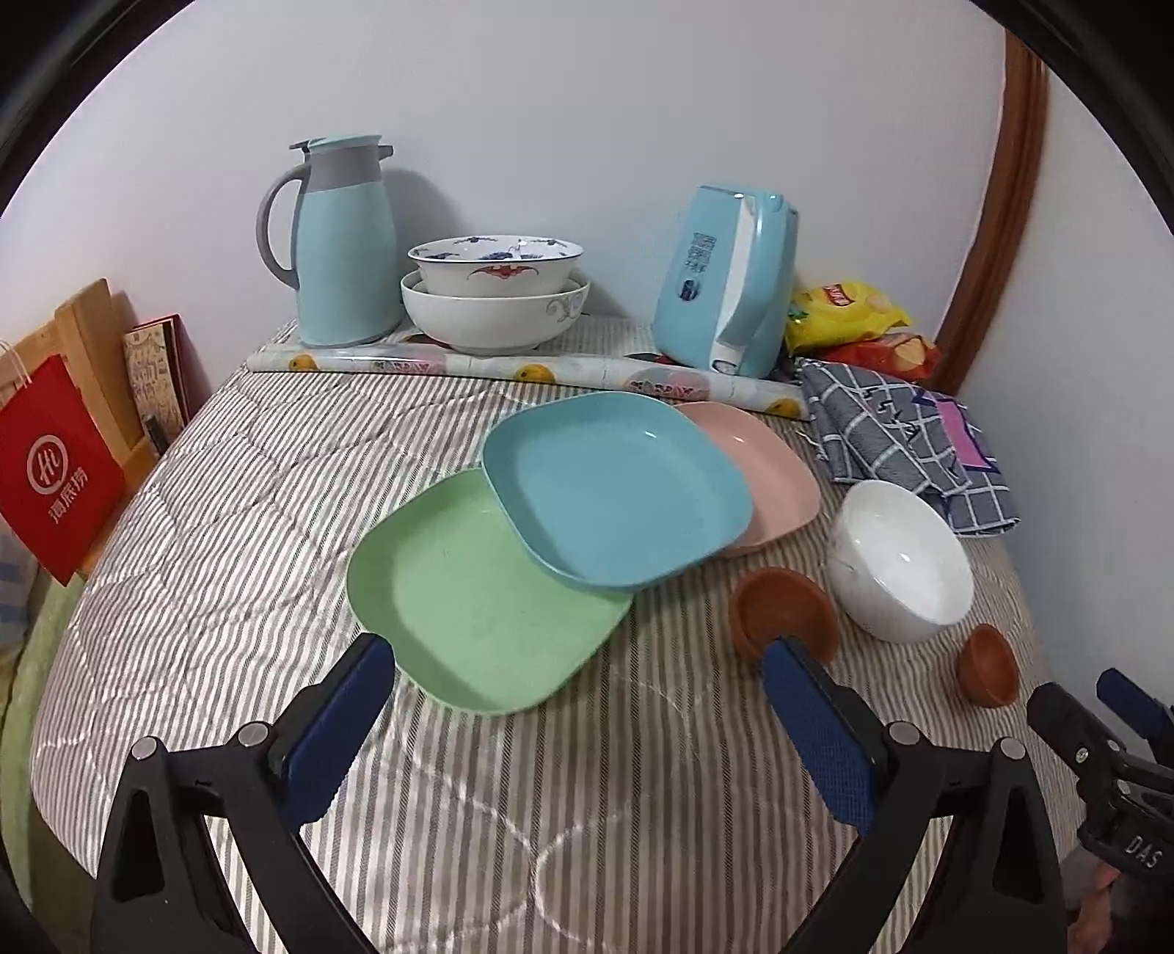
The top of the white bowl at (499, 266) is 4.4 inches above the bed.
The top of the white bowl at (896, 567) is 2.4 inches above the bed.
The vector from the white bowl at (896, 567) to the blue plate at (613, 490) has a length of 8.8 inches.
